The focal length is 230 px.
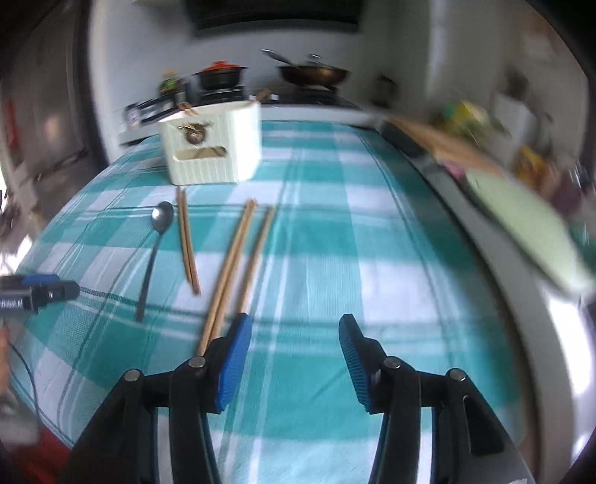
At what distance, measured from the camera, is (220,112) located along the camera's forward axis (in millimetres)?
274

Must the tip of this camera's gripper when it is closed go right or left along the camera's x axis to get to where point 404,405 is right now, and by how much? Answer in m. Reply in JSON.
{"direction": "right", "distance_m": 0.033}

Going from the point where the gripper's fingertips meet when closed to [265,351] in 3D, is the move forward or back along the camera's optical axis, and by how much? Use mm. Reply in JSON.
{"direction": "forward", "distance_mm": 41}

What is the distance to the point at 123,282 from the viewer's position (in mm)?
210

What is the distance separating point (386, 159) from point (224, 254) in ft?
1.400

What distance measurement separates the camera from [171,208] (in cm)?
28.0

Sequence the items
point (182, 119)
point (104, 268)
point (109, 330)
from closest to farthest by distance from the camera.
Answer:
point (109, 330) → point (104, 268) → point (182, 119)

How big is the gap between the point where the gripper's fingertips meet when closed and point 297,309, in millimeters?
70

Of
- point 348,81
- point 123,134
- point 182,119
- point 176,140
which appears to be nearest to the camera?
point 182,119

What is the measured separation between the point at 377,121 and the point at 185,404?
0.820 metres

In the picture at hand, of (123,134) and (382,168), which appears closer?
(382,168)

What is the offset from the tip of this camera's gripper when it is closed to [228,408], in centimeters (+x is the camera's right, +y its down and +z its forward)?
(-4.8, 7.2, 0.5)

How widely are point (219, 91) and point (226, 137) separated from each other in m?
0.803

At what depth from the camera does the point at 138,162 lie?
0.491 meters

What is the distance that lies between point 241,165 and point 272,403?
0.332 meters

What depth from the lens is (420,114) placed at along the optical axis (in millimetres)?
686

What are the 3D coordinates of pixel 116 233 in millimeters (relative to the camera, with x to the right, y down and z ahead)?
(-273, -37, 274)

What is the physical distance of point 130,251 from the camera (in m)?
0.245

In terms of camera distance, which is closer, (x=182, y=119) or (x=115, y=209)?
(x=182, y=119)

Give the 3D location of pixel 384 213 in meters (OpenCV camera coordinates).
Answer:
(0.130, -0.062, 0.304)

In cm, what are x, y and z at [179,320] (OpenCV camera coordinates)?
(-10.4, 5.8, 18.5)

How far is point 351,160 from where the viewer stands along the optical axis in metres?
0.442

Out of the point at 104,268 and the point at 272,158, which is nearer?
the point at 104,268

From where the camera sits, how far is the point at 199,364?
0.238 ft

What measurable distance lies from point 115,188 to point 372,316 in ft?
1.831

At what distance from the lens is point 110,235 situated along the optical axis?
27.1 centimetres

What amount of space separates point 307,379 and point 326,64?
138.5cm
